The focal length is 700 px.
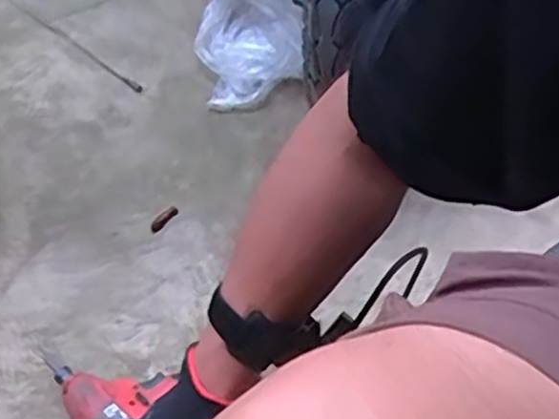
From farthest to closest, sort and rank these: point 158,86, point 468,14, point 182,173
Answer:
point 158,86
point 182,173
point 468,14

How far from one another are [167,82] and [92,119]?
116 millimetres

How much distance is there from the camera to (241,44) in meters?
0.947

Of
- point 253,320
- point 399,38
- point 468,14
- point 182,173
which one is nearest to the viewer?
point 468,14

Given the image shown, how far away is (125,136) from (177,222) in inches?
6.51

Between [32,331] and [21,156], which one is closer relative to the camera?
[32,331]

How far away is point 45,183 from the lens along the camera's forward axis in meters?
0.841

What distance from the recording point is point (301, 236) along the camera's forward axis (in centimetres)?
40.7

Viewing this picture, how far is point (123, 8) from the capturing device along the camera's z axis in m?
1.116

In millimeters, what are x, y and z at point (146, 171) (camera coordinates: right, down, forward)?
(-165, -47, 858)

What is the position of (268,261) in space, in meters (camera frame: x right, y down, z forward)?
(-0.007, 0.031, 0.411)

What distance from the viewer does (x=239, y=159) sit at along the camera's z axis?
0.872 metres

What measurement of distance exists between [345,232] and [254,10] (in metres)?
0.672

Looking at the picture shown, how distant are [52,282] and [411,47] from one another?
1.766 ft

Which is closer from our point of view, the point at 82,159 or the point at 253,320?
the point at 253,320

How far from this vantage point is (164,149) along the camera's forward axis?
0.879 m

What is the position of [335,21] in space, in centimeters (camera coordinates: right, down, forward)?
(4.6, -16.0, 61.0)

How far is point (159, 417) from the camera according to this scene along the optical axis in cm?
49.0

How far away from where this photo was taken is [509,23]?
27.3 centimetres

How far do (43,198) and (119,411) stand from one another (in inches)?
13.13

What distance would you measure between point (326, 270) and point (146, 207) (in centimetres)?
43.7

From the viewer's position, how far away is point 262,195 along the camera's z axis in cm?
40.8

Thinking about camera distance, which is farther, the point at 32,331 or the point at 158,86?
the point at 158,86
